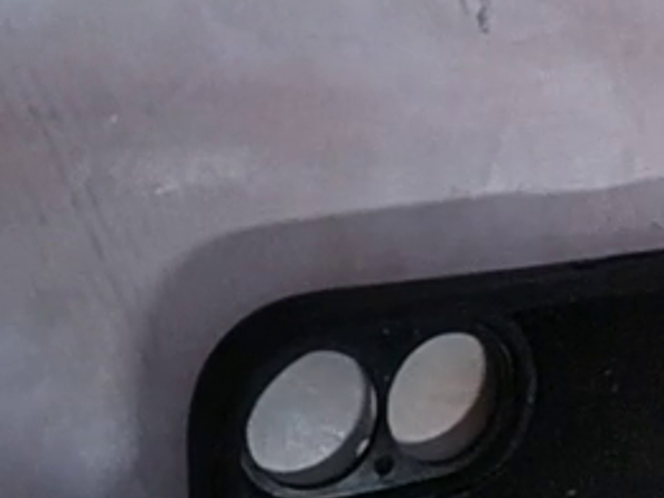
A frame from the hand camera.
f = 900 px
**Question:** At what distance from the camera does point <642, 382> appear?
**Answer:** 0.126 meters

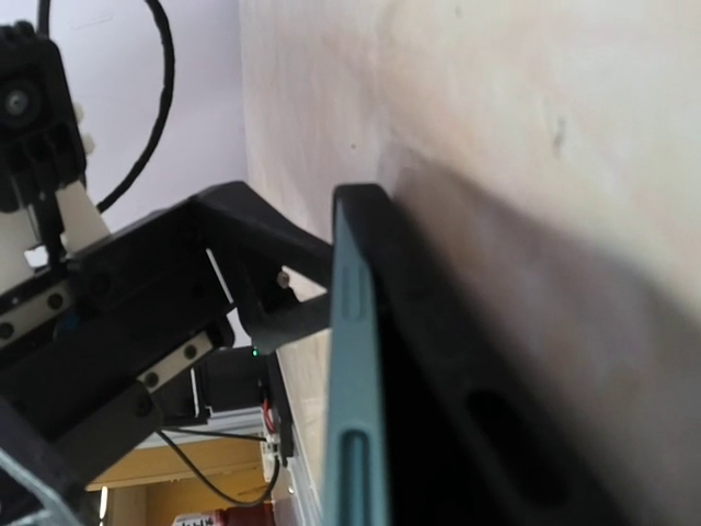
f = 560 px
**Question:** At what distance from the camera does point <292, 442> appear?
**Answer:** 0.476 meters

